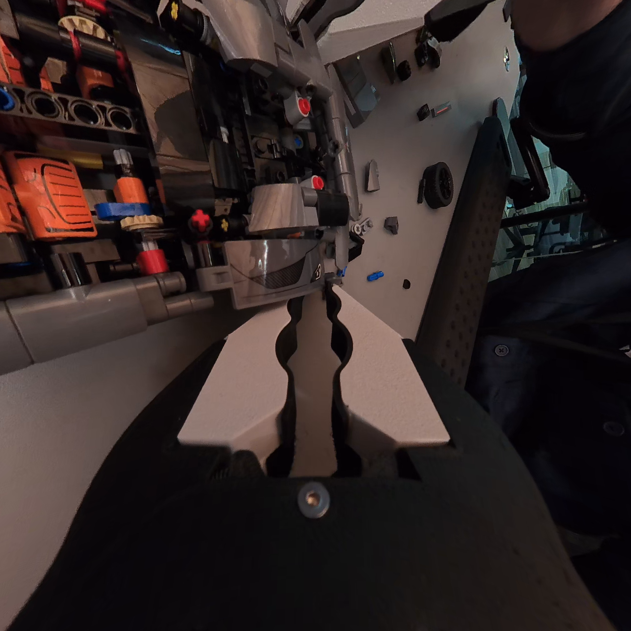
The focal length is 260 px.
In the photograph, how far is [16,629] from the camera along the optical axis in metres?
0.039

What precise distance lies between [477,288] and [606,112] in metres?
0.190

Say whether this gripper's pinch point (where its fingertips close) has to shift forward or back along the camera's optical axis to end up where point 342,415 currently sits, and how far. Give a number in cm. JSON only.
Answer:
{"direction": "back", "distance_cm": 8.2}

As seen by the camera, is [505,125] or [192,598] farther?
[505,125]

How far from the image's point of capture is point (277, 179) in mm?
112

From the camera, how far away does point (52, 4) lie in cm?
7.5

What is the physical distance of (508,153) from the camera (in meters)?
0.389

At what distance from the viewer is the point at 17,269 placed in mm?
73

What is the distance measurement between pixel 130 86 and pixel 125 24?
0.014 metres

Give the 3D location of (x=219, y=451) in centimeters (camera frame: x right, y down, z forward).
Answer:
(-2.2, 3.1, 6.1)

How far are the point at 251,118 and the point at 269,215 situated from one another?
0.045 metres

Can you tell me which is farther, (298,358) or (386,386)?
(298,358)

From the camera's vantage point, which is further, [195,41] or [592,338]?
[592,338]

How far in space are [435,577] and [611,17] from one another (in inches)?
15.66

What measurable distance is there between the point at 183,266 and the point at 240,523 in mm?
82

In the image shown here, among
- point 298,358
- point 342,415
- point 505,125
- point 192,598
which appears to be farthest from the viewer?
point 505,125

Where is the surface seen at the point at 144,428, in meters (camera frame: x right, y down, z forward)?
(-0.042, 0.028, 0.065)

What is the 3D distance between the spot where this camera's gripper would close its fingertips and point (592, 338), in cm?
32.5

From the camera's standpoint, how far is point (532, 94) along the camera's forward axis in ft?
0.920

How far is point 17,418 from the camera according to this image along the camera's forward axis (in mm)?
90

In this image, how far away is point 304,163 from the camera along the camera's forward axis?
4.84 inches

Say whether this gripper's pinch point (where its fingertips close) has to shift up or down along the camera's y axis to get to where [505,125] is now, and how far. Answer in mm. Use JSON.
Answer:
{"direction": "up", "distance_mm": 278}

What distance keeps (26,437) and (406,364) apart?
0.132 m

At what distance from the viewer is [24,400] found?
91 mm

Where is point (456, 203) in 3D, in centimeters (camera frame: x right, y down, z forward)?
(17.0, -13.6, 32.0)

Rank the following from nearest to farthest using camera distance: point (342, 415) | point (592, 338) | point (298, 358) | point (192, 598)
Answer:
point (192, 598), point (342, 415), point (298, 358), point (592, 338)

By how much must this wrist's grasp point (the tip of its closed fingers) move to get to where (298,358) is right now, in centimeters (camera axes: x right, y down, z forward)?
(-1.1, 4.3, 1.7)
